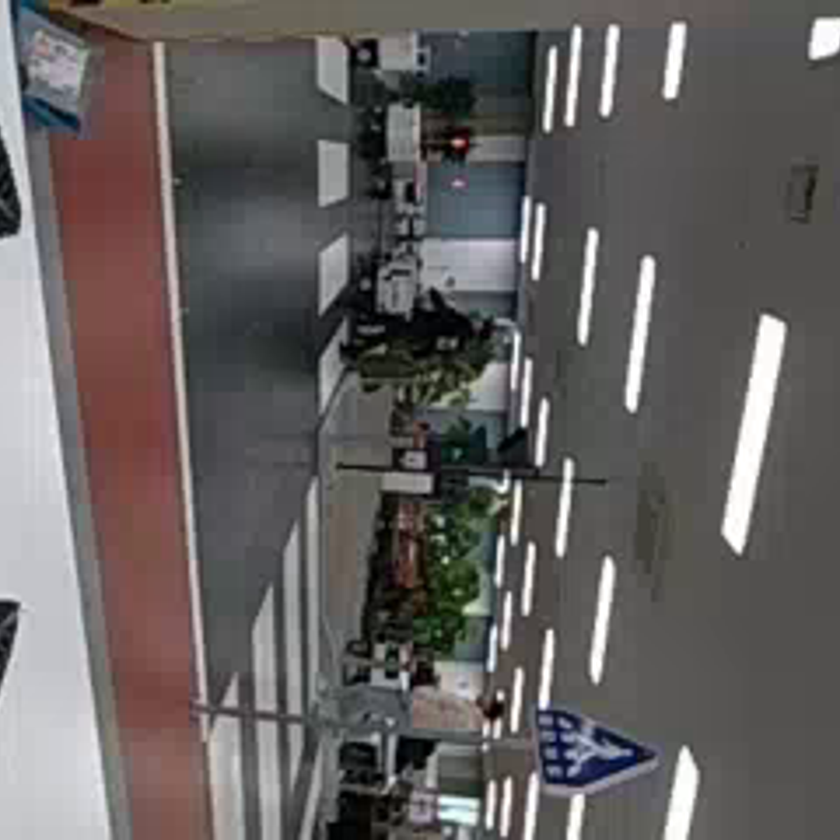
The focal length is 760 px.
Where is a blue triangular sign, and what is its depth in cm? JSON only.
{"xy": [589, 757], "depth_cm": 308.0}
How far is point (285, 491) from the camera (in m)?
5.47
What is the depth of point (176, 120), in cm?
302.1
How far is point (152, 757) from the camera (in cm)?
313.2
